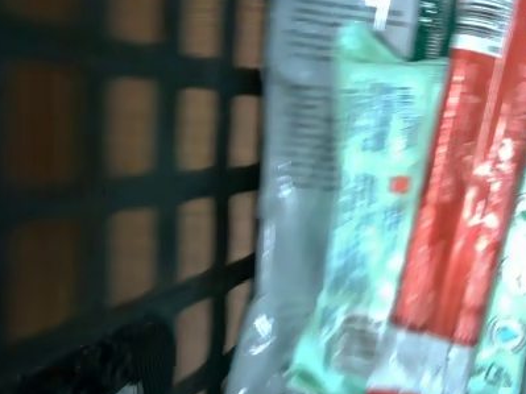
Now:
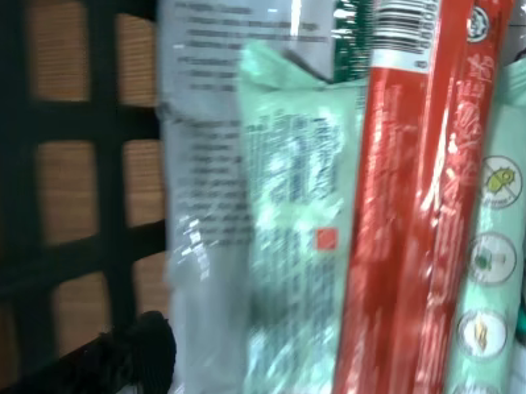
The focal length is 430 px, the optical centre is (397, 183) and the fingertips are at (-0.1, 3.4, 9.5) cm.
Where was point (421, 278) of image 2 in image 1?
[475, 221]
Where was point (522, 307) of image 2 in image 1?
out of view
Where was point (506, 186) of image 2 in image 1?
out of view
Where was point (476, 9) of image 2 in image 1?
out of view
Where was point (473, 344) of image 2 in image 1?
[511, 282]
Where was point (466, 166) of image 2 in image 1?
[522, 134]
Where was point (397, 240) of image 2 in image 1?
[459, 189]
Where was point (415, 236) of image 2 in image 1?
[474, 187]
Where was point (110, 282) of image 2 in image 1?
[216, 207]
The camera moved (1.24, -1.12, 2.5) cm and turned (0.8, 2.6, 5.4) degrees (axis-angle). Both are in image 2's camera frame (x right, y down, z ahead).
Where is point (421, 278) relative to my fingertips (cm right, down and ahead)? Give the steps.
In image 1: (475, 221)
Lens distortion: small
Corrected for the turn = (475, 221) rotated by (-0.8, -2.6, -5.4) degrees = (459, 220)
Parallax in y = 220 - 278 = -58 px
Pixels from centre = 220 - 183 = 37 px
Depth = (focal length * move down - pixels from centre * move ahead) / parallax = (430 * (-1.12) - 37 * 2.5) / (-58) = (-481.6 - 92.5) / (-58) = -574.1 / (-58) = 9.9 cm
Right of the camera = (x - centre x) * depth / focal length = (421 - 397) * 9.9 / 430 = 0.6 cm
Down from the camera = (y - centre y) * depth / focal length = (278 - 183) * 9.9 / 430 = 2.2 cm
Offset = (right, down, depth) - fingertips = (0.6, 2.2, 9.9) - (-0.1, 3.4, 9.5) = (0.7, -1.2, 0.4) cm
Between the fingers? maybe
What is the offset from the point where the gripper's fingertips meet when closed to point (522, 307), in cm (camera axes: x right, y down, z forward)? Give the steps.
In image 1: out of view, so can't triangulate
Depth ≈ 11.0 cm
Right of the camera = (x - centre x) * depth / focal length = (522 - 397) * 11.0 / 430 = 3.2 cm
Down from the camera = (y - centre y) * depth / focal length = (307 - 183) * 11.0 / 430 = 3.2 cm
Offset = (right, down, depth) - fingertips = (3.2, 3.2, 11.0) - (-0.1, 3.4, 9.5) = (3.3, -0.2, 1.5) cm
Between the fingers? maybe
